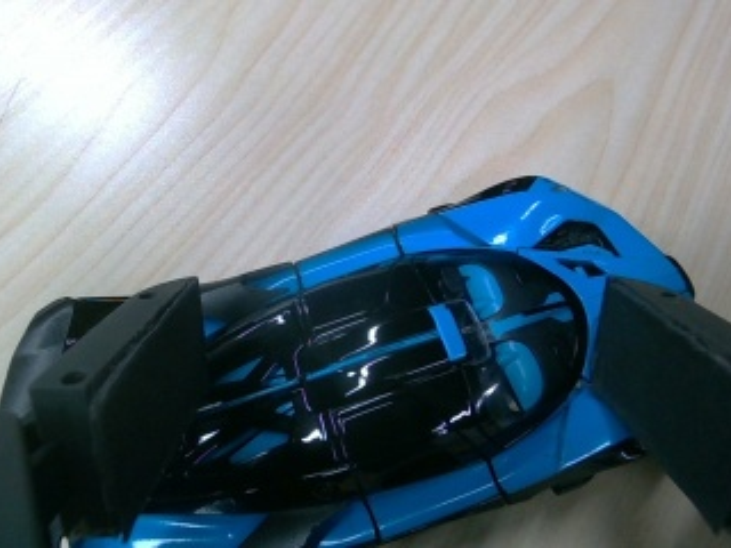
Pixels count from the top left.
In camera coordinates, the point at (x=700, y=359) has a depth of 6.8cm.
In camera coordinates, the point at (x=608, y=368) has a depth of 9.2cm.
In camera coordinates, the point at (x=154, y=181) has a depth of 15.6cm.
